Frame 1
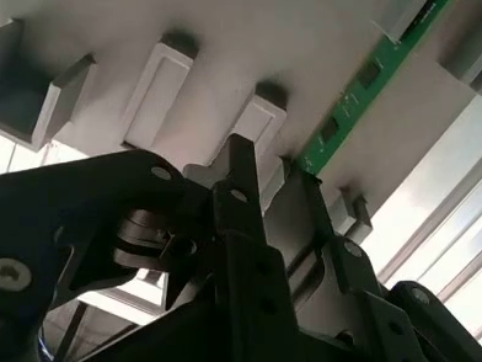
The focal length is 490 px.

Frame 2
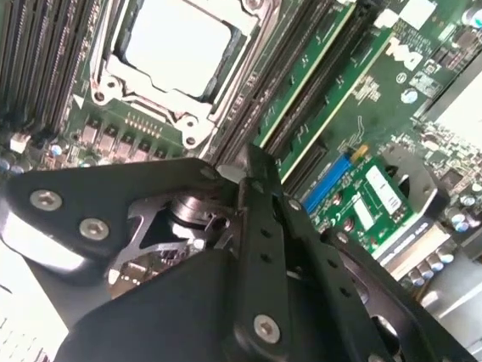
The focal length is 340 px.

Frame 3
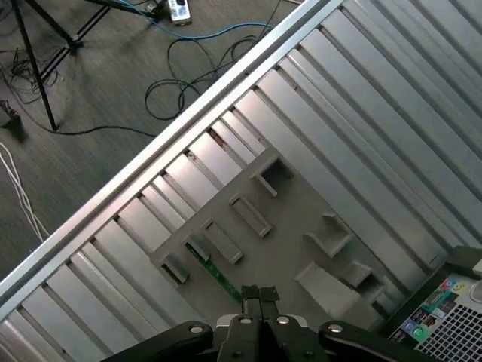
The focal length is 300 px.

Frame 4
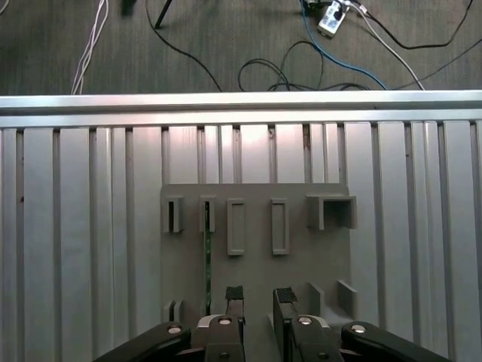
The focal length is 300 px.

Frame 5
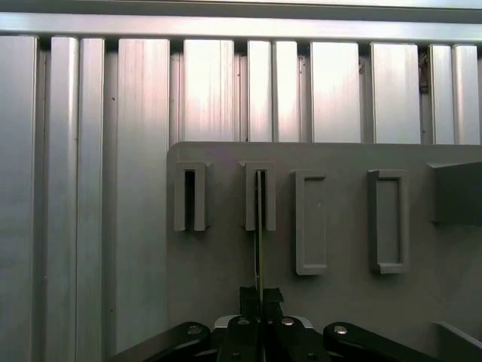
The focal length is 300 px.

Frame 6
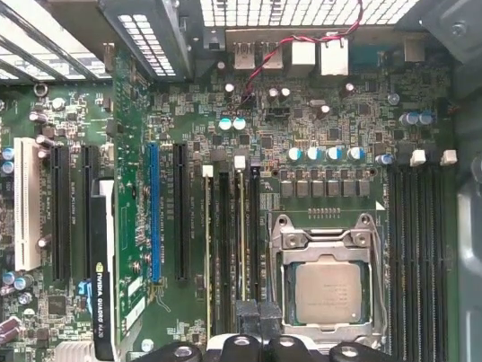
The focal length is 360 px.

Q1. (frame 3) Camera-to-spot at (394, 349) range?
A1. 9.6 cm

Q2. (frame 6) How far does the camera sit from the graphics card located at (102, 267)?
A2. 17.0 cm

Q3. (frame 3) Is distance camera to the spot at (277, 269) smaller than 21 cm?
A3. no

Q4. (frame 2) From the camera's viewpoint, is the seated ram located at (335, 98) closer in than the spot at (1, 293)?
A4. no

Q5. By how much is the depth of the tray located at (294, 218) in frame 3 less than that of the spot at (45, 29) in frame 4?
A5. 80.9 cm

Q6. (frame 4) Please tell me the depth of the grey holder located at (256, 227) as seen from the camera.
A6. 32.3 cm

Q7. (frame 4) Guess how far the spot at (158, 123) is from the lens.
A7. 33.4 cm

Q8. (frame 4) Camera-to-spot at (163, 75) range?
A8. 117.1 cm

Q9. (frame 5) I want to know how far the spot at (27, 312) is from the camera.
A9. 17.2 cm

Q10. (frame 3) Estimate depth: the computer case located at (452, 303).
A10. 32.7 cm

